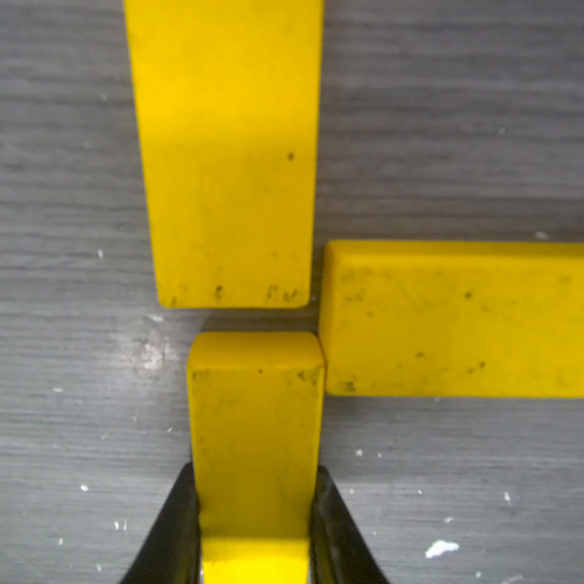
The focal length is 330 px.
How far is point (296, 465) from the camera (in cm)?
7.6
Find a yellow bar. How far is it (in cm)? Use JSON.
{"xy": [223, 59], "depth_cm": 5.4}
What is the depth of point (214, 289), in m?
0.066
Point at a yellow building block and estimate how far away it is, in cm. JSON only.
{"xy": [256, 375], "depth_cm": 6.9}
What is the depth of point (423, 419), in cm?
8.9
